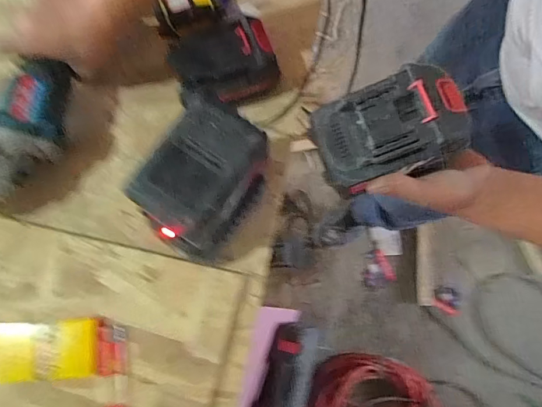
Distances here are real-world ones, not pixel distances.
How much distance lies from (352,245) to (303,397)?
1.614ft

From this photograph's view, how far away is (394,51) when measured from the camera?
1448 millimetres

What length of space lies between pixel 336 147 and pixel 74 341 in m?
0.320

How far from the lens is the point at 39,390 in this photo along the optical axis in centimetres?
36.3

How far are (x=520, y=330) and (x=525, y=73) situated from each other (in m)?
1.233

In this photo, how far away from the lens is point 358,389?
3.680 feet

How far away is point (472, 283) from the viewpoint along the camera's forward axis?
1269 millimetres

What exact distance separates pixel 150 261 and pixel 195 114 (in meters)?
0.184

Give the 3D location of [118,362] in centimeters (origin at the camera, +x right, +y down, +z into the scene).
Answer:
(-15.5, 16.2, 36.3)

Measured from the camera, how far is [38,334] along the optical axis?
0.359 m

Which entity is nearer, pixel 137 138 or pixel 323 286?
pixel 137 138

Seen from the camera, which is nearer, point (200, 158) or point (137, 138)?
point (200, 158)

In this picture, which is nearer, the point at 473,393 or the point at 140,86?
the point at 140,86

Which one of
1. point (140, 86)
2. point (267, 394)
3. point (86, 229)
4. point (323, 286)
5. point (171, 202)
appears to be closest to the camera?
point (171, 202)

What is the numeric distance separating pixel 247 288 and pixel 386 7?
1.463 meters

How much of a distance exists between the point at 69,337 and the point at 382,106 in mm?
369

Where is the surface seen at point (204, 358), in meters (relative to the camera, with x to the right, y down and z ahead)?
(-0.069, 0.161, 0.375)

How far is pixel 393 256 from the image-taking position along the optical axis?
1259 millimetres

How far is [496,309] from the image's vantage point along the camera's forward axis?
1.273 m

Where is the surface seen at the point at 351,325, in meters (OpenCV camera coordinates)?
(0.260, 0.394, 1.181)

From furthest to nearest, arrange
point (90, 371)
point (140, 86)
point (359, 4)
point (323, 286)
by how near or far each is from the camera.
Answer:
1. point (359, 4)
2. point (323, 286)
3. point (140, 86)
4. point (90, 371)

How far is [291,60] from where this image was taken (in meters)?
0.467

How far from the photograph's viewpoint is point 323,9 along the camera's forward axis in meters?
0.495
